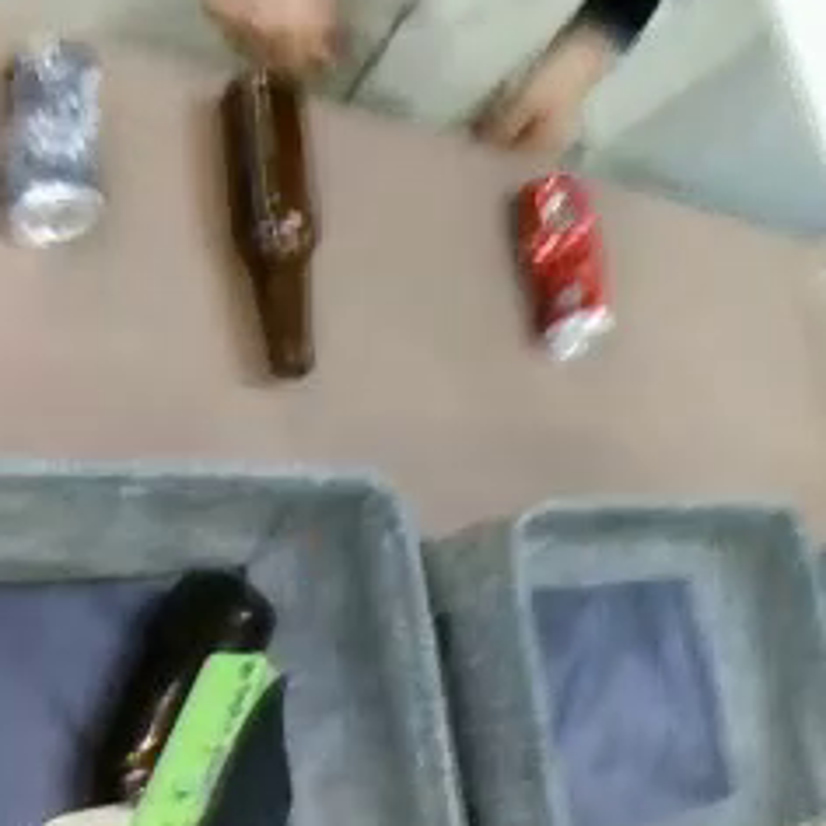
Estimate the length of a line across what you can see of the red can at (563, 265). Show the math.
Actual size ≈ 13.5 cm
Edges: (548, 176), (578, 355)
Size in the image = √((578 - 548)² + (355 - 176)²) = 181 px
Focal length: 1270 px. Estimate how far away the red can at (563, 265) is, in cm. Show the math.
Depth = focal length × actual size / size in the image = 1270 × 13.5 / 181 = 94.7 cm
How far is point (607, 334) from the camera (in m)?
0.958
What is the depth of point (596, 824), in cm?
73.8
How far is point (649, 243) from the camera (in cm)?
104.7
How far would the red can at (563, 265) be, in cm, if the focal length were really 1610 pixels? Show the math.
Depth = focal length × actual size / size in the image = 1610 × 13.5 / 181 = 120.1 cm
